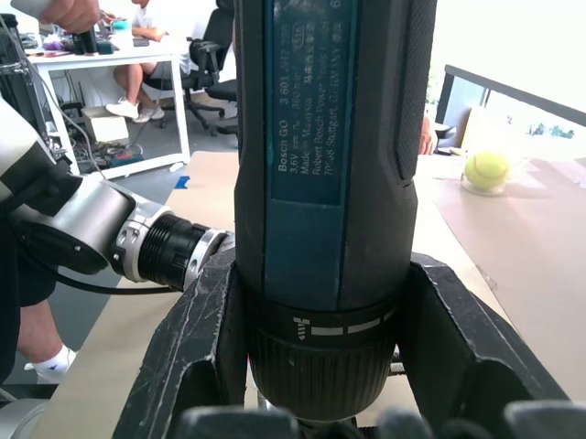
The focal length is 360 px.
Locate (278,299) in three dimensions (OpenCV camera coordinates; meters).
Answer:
(-0.003, 0.017, 0.072)

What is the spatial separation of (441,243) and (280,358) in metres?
0.409

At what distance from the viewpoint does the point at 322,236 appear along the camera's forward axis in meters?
0.065

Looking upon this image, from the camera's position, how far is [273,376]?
0.082 metres

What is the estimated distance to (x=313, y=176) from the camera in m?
0.063

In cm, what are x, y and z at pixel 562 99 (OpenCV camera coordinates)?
(68.7, -29.4, 89.7)

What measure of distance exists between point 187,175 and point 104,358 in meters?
0.338

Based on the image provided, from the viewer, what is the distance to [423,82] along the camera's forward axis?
0.063 meters

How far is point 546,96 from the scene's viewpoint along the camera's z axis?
947 millimetres

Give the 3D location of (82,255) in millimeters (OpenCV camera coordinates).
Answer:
(-157, 30, 267)

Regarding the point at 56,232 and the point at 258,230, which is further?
the point at 56,232

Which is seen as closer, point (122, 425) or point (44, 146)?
point (122, 425)

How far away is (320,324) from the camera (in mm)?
71

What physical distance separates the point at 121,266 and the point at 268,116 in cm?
25.5

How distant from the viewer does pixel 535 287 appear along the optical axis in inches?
14.99

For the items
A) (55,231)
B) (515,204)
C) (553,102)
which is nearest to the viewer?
(55,231)

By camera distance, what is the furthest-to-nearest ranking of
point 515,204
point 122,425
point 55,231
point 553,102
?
point 553,102
point 515,204
point 55,231
point 122,425

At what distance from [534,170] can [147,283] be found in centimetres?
66.7

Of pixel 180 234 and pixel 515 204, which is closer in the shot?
pixel 180 234

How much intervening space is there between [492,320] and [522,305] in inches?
14.30

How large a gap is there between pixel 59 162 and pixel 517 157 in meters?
0.573

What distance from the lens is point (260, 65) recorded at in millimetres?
61

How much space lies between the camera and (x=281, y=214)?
0.066m
